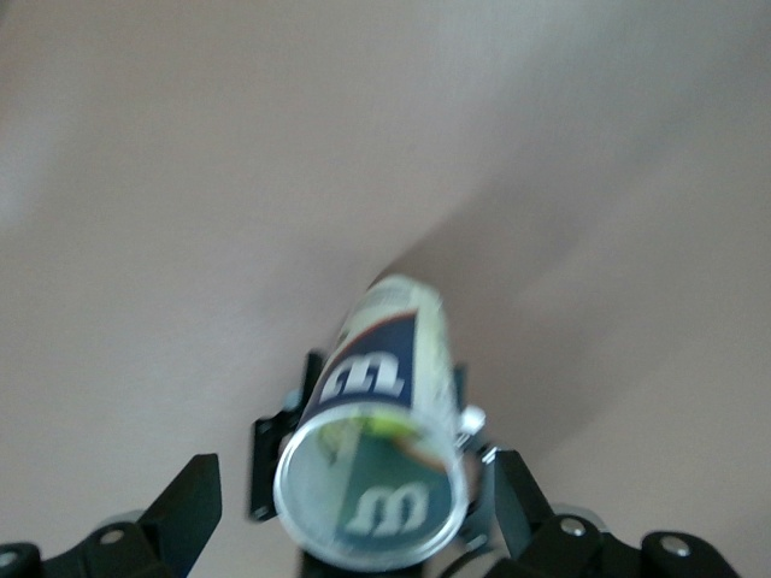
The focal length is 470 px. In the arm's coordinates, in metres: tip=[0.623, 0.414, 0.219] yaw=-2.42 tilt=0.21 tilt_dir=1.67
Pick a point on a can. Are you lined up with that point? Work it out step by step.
Can: at (372, 482)
Spot straight below the gripper: (404, 291)
Offset right in the image ≈ 0.000 m
Offset up in the image ≈ -0.028 m
Image right, in the arm's axes = (cos(yaw), sin(yaw)) = (cos(-2.42), sin(-2.42)) = (-0.751, -0.661)
Image up, in the arm's axes = (-sin(yaw), cos(yaw)) = (0.661, -0.751)
Move = offset right × image right + offset up × image up = 0.000 × (-0.751, -0.661) + (-0.028) × (0.661, -0.751) = (-0.019, 0.021) m
New position = tip + move = (0.623, 0.414) + (-0.019, 0.021) = (0.604, 0.435) m
Distance to move = √((-0.019)² + 0.021²) = 0.028 m
Lined up (within 0.02 m)? 0.028 ≥ 0.02, so no
